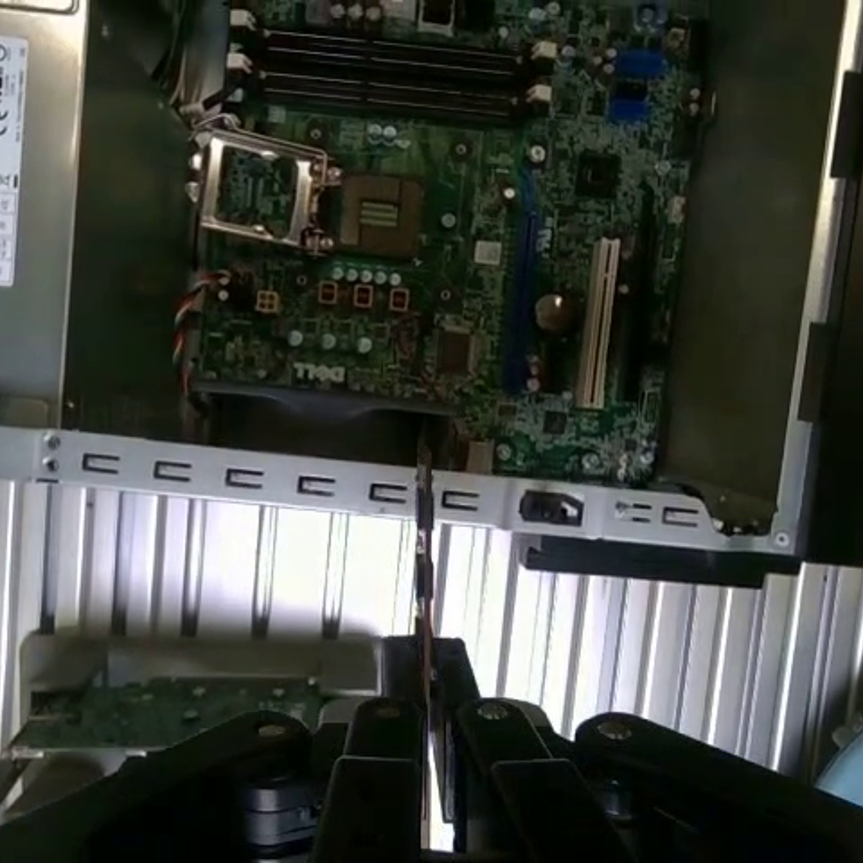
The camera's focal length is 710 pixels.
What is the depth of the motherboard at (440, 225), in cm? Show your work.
Real span ≈ 24.6 cm
Edge pixels: (198, 203), (680, 248)
Apparent span = √((680 − 198)² + (248 − 203)²) = 484 px
Depth = focal length × real span ÷ apparent span = 710 × 24.6 ÷ 484 = 36.1 cm
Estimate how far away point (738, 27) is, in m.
0.33
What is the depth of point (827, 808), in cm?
8.5
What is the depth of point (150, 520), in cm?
38.6
